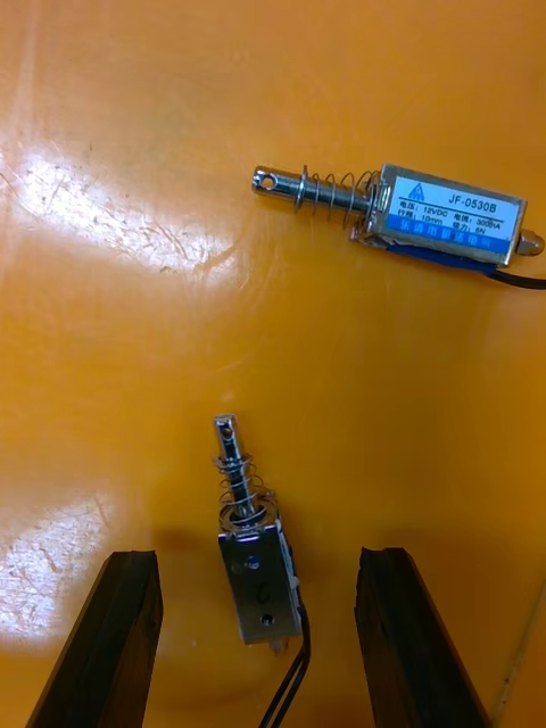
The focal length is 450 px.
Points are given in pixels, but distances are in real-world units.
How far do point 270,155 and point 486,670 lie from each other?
0.490ft

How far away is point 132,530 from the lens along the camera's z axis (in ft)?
0.371

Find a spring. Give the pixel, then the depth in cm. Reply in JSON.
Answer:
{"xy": [262, 586], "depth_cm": 10.0}

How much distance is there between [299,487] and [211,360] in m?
0.039

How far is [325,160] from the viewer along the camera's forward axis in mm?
100

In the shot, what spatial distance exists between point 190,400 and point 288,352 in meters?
0.026

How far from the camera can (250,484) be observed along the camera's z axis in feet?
0.348

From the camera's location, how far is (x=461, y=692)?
66 millimetres

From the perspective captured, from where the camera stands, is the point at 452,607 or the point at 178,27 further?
the point at 452,607

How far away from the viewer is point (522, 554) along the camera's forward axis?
0.119m

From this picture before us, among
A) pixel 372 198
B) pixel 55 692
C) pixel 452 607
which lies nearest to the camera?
pixel 55 692

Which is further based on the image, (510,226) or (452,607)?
(452,607)

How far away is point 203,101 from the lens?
0.317 feet

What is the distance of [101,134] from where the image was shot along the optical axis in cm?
9.7

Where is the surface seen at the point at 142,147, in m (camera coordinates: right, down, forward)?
(-0.026, -0.045, 0.098)

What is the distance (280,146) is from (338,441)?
7.1cm

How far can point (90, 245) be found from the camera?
0.101 metres

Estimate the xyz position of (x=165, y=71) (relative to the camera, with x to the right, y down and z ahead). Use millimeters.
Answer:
(-21, -61, 95)
